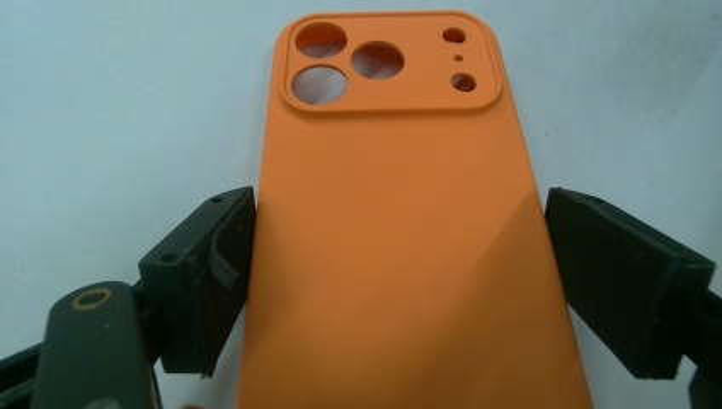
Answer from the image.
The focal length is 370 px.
Looking through the camera, point (590, 133) is about 122 mm away.
From where the picture was taken, the phone case at (401, 230) is about 84 mm away.
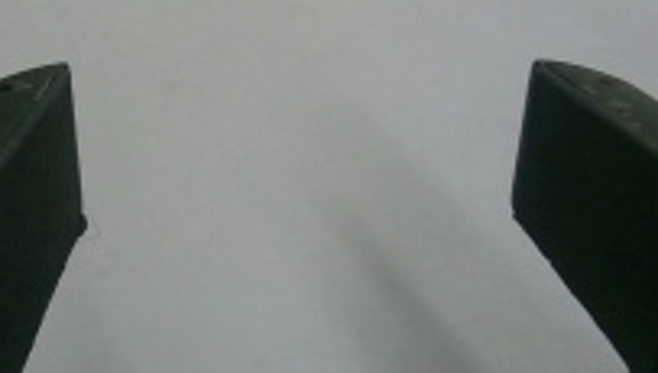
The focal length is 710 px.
Looking through the camera, point (247, 264) is about 175 mm away.
From where the picture was taken, point (351, 358) is about 159 mm away.
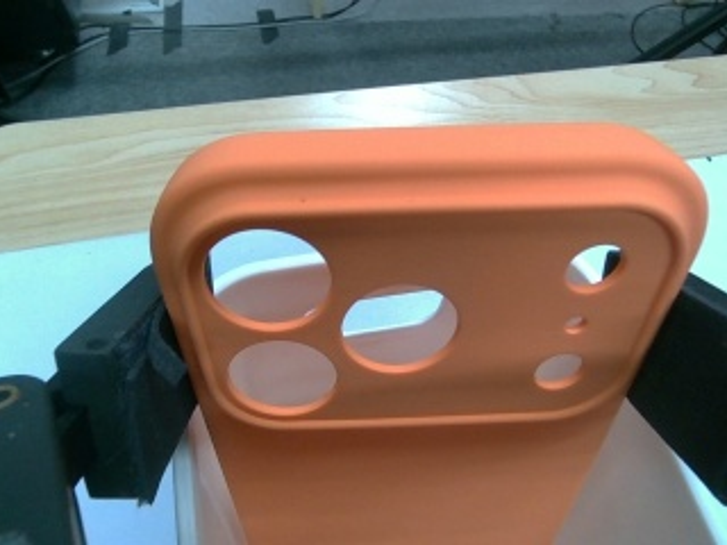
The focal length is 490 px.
Looking through the camera, the case at (430, 453) is about 90 mm away.
From where the picture was taken, point (280, 141) is about 65 mm away.
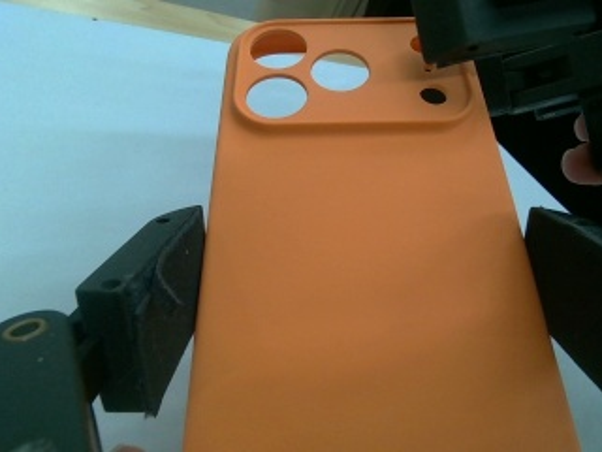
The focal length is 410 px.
Looking through the camera, point (482, 70) is about 150 mm away.
From where the picture was taken, point (273, 277) is about 91 mm away.
